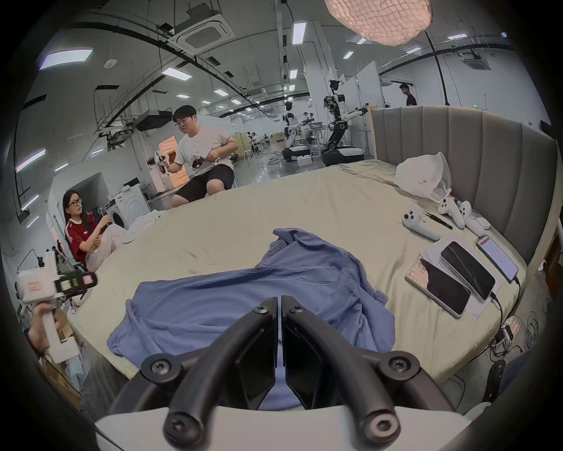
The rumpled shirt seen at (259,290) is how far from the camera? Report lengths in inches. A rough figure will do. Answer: That's 13 inches.
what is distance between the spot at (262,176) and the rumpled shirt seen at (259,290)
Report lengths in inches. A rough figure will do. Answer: Estimated: 138 inches.
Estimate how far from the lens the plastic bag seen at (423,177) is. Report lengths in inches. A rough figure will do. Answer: The plastic bag seen at (423,177) sits about 18 inches away.
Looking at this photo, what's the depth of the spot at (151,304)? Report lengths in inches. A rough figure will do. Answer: Estimated at 14 inches.
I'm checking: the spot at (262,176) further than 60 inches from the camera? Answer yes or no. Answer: yes
